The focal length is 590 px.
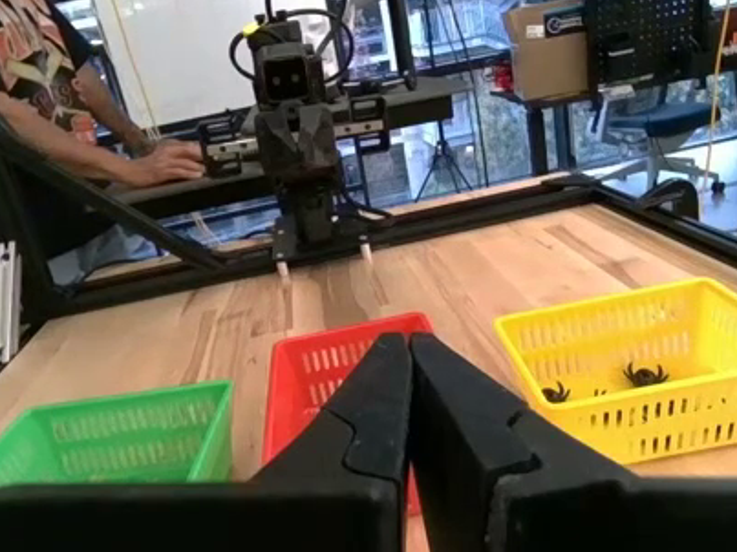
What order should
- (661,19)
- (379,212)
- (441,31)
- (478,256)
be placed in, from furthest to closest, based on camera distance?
(441,31) → (661,19) → (379,212) → (478,256)

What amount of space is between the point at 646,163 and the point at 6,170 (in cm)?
343.9

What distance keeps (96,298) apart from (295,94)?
38.6cm

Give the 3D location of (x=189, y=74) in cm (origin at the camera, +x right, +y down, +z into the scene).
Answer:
(-95.5, -107.9, 309.8)

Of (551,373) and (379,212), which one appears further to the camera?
(379,212)

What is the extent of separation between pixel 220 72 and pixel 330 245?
2.686 meters

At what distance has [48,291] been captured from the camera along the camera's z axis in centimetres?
73.3

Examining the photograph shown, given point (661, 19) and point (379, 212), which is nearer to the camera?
point (379, 212)

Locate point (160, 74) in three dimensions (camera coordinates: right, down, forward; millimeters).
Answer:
(-1105, -1073, 3074)

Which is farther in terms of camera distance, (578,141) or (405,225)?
(578,141)

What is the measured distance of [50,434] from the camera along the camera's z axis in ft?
1.327

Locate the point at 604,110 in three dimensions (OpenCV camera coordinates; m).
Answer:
(1.296, -0.913, 3.244)

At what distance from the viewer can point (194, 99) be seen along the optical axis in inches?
123.90

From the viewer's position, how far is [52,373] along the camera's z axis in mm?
594

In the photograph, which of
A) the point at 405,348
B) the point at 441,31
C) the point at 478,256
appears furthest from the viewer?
the point at 441,31

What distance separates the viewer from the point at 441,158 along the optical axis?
3.455 metres

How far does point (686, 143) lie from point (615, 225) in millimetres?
3258

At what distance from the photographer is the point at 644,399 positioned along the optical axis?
31.2 cm

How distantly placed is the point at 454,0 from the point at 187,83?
1643 millimetres

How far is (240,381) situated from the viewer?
0.514m

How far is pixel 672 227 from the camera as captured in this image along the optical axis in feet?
2.089

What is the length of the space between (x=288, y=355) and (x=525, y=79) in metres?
2.210

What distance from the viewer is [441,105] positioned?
113.0cm
